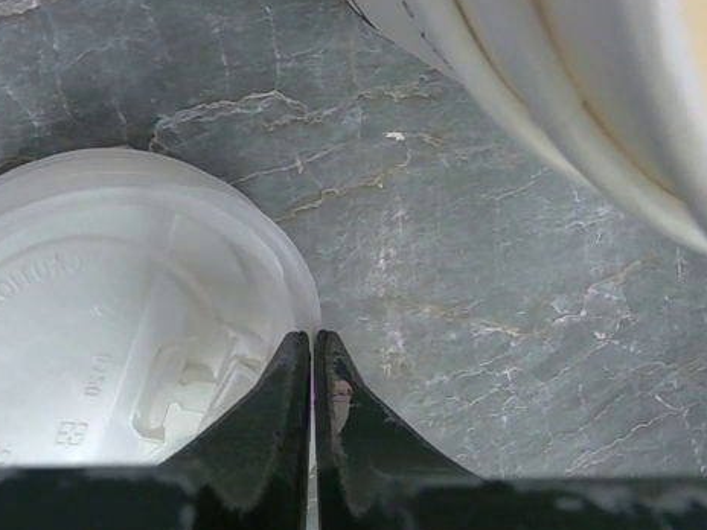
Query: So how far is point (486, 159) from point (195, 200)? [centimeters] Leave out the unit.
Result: 8.4
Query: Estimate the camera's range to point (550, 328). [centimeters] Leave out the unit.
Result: 21.5
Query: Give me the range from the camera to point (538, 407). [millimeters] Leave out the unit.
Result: 226
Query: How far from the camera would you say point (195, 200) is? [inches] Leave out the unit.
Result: 6.0
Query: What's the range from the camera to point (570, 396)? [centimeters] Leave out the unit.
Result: 22.7
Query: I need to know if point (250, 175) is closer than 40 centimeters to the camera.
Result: yes
